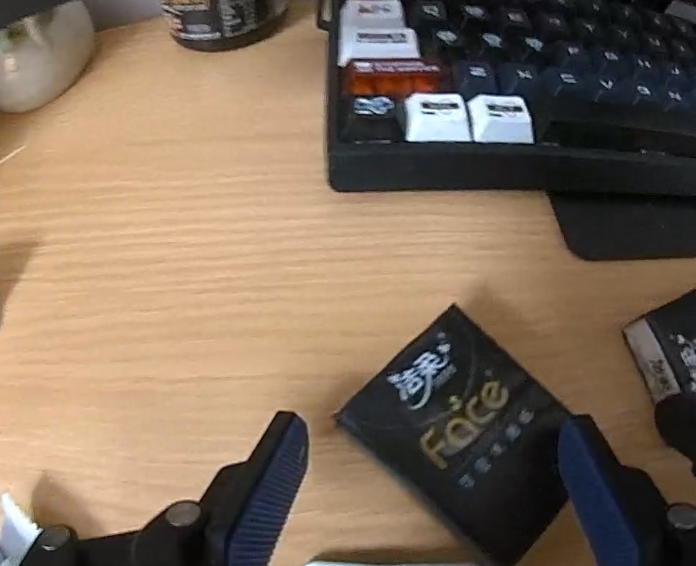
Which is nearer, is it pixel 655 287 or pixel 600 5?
pixel 655 287

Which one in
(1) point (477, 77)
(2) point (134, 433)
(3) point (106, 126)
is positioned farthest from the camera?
(3) point (106, 126)

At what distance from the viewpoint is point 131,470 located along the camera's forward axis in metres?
0.133

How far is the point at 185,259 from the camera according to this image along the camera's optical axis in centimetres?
16.4

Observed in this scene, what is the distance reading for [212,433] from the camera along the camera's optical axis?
0.138m

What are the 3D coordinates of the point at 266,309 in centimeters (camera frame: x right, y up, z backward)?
(-2.7, -0.8, -15.5)

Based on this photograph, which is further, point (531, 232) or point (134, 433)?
point (531, 232)

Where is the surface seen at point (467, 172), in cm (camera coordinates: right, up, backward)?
(4.2, 4.0, -16.2)

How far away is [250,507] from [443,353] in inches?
2.61

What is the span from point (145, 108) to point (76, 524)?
0.575 ft

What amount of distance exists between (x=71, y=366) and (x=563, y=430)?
160 mm

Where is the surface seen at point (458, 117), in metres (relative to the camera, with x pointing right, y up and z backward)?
(0.037, 0.058, -0.155)

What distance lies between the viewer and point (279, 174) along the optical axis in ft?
0.584

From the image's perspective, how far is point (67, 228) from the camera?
172 mm

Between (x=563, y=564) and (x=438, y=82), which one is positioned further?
(x=438, y=82)

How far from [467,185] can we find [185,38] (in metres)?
0.160

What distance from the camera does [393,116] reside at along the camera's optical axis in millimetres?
159

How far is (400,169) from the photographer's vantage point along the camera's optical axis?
0.161 meters

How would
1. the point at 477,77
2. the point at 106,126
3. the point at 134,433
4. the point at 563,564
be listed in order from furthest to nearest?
the point at 106,126 > the point at 477,77 > the point at 134,433 > the point at 563,564

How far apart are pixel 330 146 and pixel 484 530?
128 millimetres

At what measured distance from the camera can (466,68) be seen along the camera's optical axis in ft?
0.536

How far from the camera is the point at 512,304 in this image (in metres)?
0.153

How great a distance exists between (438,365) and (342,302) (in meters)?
0.043
